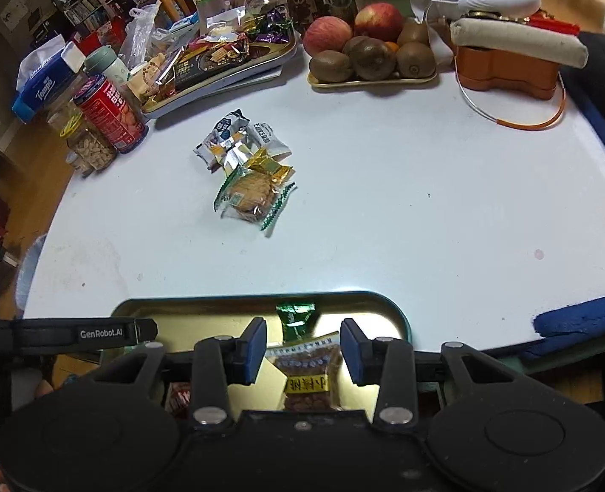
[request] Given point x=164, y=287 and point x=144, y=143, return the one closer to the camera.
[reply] point x=164, y=287
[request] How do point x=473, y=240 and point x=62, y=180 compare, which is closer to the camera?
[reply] point x=473, y=240
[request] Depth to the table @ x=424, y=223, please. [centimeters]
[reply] 28.3
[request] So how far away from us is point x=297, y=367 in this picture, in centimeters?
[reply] 22.4
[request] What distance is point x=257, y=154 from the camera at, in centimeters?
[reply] 36.1
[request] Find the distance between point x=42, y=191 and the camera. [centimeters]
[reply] 141.9
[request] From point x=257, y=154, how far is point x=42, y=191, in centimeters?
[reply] 187.1
